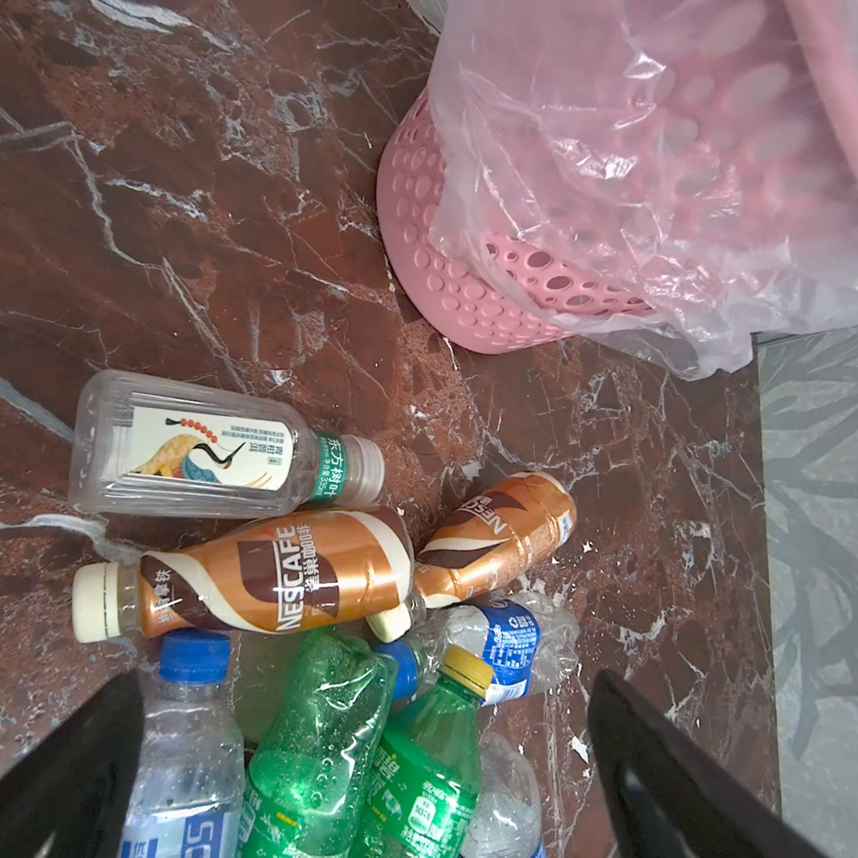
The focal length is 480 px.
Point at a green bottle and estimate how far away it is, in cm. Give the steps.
Pixel: (307, 770)
Opposite edges: (264, 737), (367, 766)
Size in the image = √((367 − 264)² + (766 − 737)²) = 107 px
Physical size ≈ 5.3 cm
Distance = focal length × physical size ÷ size in the image = 480 × 5.3 ÷ 107 = 23.8 cm
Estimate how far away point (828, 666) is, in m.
0.63
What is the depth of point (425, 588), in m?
0.30
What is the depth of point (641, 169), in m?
0.20
